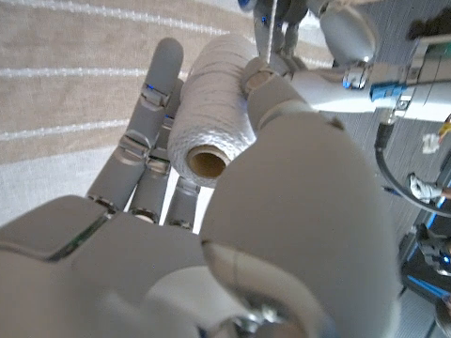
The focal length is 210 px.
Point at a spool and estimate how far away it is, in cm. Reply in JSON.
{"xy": [214, 112], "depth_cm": 10.4}
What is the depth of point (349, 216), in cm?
5.1
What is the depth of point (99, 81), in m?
0.46
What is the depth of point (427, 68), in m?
0.20
